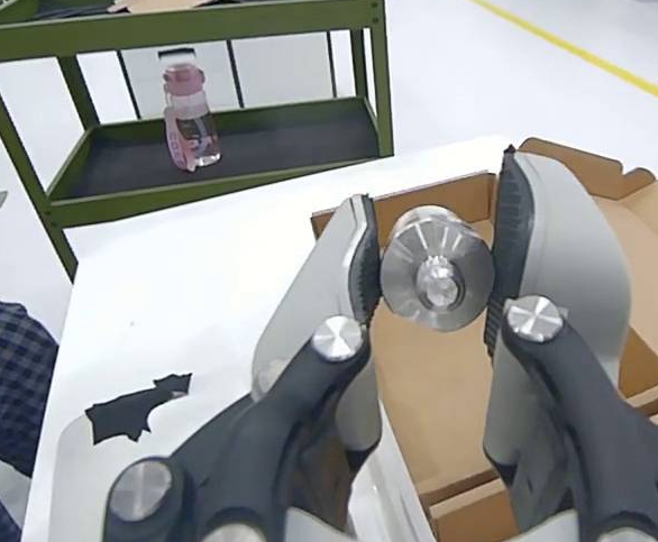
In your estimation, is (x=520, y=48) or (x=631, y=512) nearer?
(x=631, y=512)

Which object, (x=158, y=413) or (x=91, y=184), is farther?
(x=91, y=184)

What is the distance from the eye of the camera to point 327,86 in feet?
7.29

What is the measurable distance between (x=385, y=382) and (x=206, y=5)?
2.682 feet

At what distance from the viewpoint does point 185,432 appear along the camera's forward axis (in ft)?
1.38

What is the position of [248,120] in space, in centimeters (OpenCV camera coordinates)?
(-19.7, -35.7, 130.9)

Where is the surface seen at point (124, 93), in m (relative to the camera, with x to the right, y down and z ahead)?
(-0.966, -0.839, 2.683)

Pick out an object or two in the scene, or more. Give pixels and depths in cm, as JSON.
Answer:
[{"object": "green cart", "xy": [180, 74], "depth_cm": 114.9}]

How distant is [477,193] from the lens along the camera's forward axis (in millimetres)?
594

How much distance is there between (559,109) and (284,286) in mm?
1865

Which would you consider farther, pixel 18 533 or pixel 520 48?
pixel 520 48

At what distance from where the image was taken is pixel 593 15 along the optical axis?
9.544 ft

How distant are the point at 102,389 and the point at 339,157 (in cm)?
73.2

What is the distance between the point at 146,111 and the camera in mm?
2186

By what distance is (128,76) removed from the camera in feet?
6.97

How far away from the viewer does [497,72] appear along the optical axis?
239.0 cm

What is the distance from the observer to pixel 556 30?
275.8 centimetres

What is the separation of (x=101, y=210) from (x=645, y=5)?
11.477 ft
